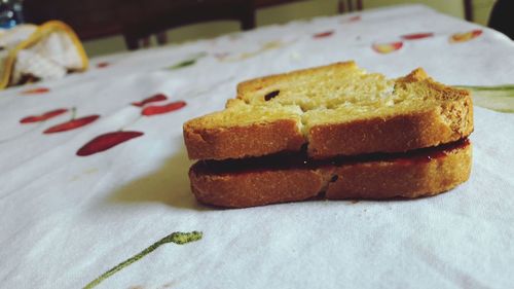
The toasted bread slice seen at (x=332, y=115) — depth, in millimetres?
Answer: Around 262 millimetres.
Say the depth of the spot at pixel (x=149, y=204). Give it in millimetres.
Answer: Around 272 millimetres.
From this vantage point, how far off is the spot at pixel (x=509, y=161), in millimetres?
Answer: Around 257 millimetres.
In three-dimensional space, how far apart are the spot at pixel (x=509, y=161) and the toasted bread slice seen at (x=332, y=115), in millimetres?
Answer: Around 65 millimetres.
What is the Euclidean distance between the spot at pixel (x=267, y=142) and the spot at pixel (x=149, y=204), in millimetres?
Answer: Around 52 millimetres.
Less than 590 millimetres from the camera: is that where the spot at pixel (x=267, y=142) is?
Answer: Yes.
